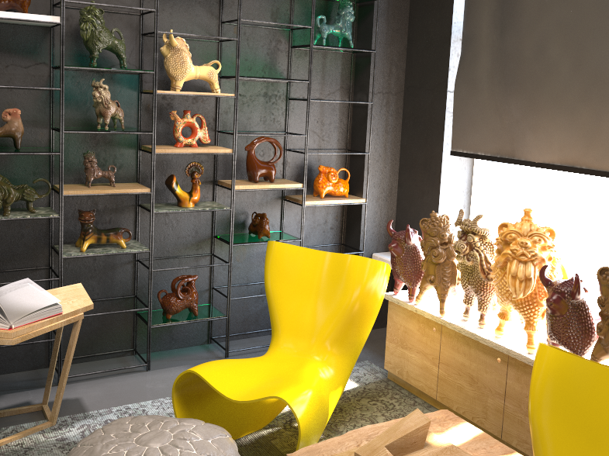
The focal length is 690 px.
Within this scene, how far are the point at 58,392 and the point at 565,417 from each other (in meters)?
2.31

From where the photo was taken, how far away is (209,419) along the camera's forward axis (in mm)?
3257

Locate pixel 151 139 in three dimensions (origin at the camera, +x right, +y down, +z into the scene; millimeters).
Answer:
(-915, -531, 4064)

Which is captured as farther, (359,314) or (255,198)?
(255,198)

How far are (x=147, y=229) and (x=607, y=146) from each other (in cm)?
260

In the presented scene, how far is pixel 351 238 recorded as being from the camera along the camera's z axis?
487 cm

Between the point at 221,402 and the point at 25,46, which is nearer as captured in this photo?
the point at 221,402

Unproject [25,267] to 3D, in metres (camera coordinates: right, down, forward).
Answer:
(-1.56, 0.22, 3.85)

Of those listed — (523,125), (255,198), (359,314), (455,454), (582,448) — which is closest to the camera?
(582,448)

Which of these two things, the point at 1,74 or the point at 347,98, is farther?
the point at 347,98

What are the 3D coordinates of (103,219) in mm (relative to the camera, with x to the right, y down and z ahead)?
(-1180, -53, 4014)

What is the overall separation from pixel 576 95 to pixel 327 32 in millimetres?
1587

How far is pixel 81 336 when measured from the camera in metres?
4.09

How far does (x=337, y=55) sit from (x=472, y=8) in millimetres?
948

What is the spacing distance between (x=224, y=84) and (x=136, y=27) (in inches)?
25.3

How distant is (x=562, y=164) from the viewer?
3656 millimetres

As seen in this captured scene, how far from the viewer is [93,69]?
11.6ft

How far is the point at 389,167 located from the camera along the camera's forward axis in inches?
189

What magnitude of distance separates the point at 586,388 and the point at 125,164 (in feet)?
9.26

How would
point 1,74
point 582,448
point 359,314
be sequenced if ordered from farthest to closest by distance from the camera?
point 1,74
point 359,314
point 582,448

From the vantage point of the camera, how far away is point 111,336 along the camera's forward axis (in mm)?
4179

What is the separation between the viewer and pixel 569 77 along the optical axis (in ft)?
11.7

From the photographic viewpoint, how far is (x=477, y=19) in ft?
13.4
